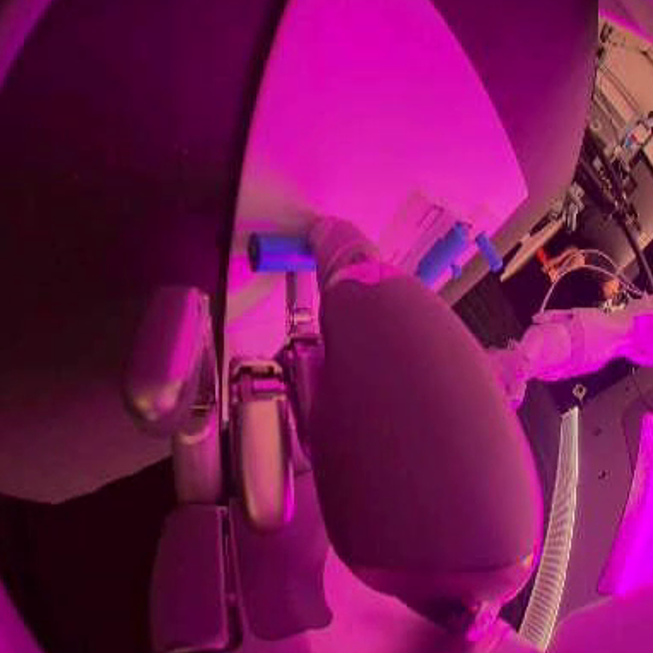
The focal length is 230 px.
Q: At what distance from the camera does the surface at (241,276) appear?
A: Roughly 4.6 in.
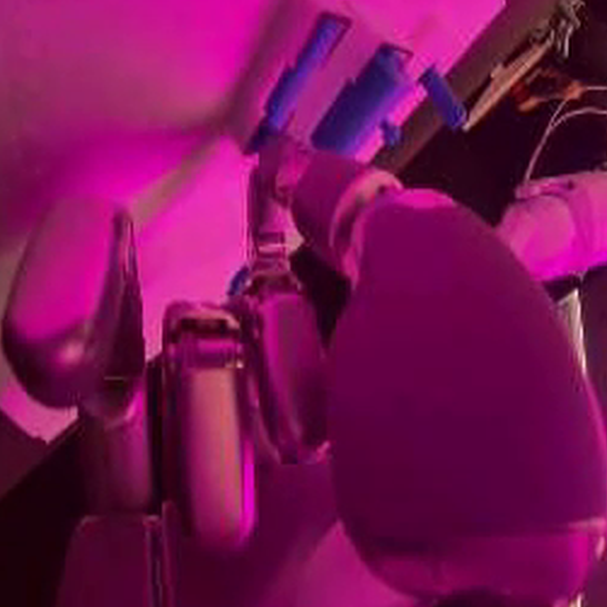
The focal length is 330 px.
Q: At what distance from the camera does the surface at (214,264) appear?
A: Roughly 9.9 in.
